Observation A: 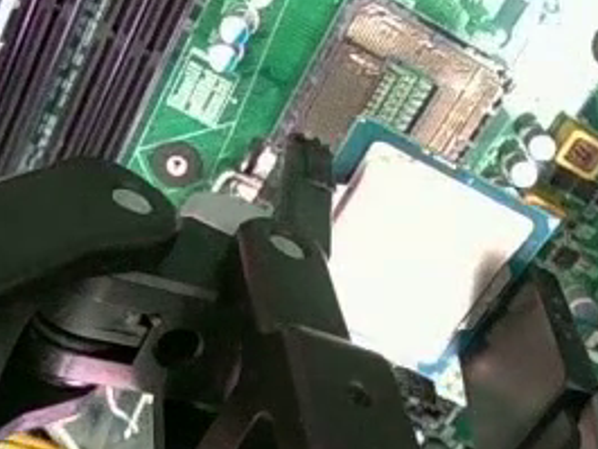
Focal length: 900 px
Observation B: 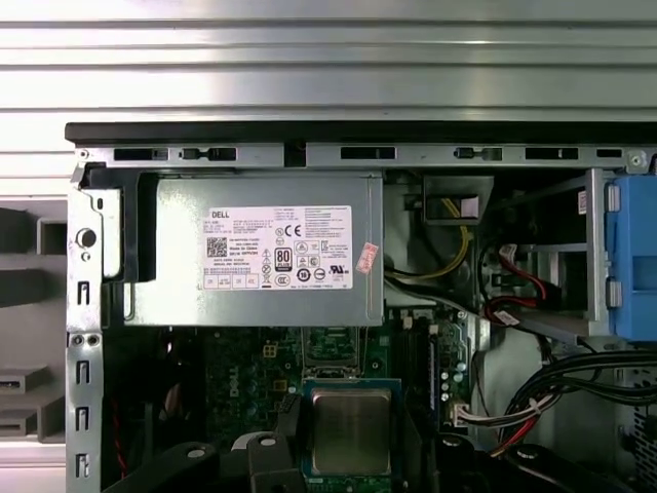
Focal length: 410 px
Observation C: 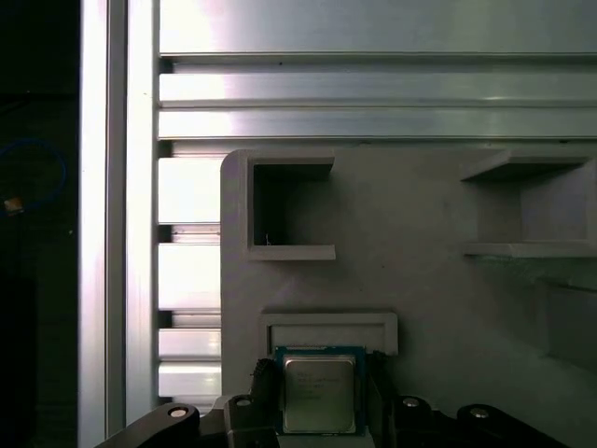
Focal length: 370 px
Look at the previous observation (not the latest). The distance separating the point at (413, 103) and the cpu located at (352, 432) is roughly 307 millimetres.
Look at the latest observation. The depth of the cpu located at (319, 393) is 149 millimetres.
